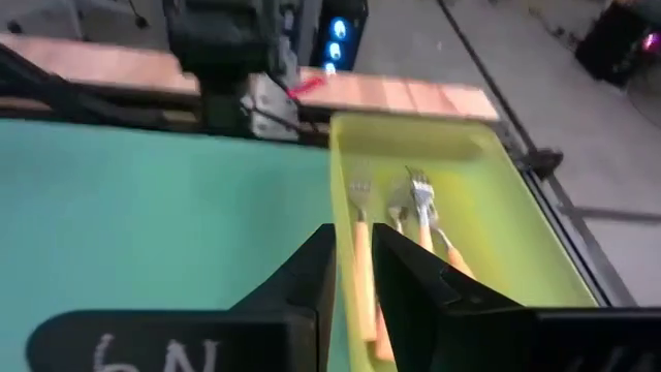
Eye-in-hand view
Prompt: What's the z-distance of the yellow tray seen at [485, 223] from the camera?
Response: The depth at the yellow tray seen at [485, 223] is 357 mm.

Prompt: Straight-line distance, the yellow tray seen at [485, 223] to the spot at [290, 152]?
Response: Measured in 3D, the distance from the yellow tray seen at [485, 223] to the spot at [290, 152] is 229 mm.

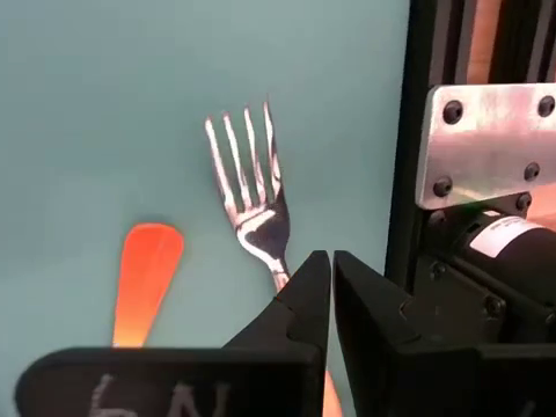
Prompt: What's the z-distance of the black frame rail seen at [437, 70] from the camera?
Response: The depth at the black frame rail seen at [437, 70] is 142 mm.

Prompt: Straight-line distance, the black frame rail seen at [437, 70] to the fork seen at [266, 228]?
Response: Measured in 3D, the distance from the black frame rail seen at [437, 70] to the fork seen at [266, 228] is 92 mm.

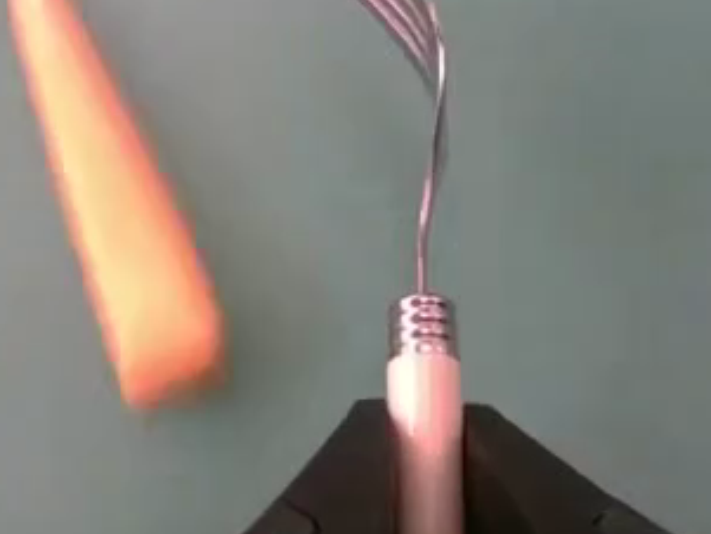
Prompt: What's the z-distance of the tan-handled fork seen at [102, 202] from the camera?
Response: The depth at the tan-handled fork seen at [102, 202] is 141 mm.

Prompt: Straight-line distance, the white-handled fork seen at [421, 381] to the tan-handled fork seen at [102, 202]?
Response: Measured in 3D, the distance from the white-handled fork seen at [421, 381] to the tan-handled fork seen at [102, 202] is 74 mm.

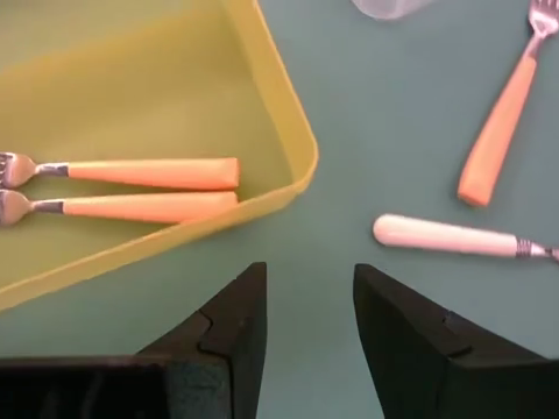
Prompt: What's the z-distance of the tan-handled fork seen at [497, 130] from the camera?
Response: The depth at the tan-handled fork seen at [497, 130] is 239 mm.

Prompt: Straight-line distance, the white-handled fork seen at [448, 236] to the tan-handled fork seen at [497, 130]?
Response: Measured in 3D, the distance from the white-handled fork seen at [448, 236] to the tan-handled fork seen at [497, 130] is 76 mm.

